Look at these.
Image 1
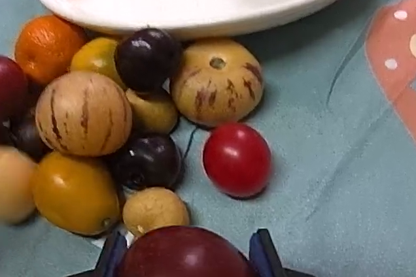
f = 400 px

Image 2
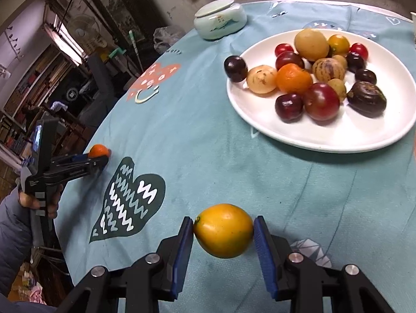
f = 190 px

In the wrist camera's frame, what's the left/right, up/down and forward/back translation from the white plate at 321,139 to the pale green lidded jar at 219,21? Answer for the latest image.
Left by 10.9 centimetres, up by 31.4 centimetres, forward by 16.4 centimetres.
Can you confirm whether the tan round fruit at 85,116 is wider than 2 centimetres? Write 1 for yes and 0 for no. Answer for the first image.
1
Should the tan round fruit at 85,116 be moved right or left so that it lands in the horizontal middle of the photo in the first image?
Right.
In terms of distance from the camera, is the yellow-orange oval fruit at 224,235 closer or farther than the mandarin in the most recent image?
Closer.
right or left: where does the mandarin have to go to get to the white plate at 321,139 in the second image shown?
Right.
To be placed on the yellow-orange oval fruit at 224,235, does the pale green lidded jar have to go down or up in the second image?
Down.
